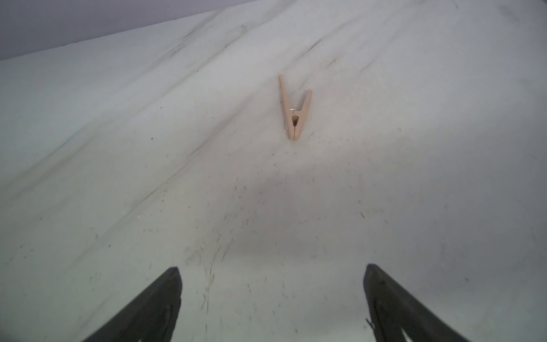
Distance the end effector must still advance to draw level with the lone tan peg seen at column 294, row 113 in millimetres? -> About 144 mm
How far vertically does the lone tan peg seen at column 294, row 113 sit from the gripper's forward line, in the gripper's own frame in millimetres? -> Up 44 mm
Looking at the image, is the lone tan peg seen at column 294, row 113 situated on the gripper's left or right? -> Right
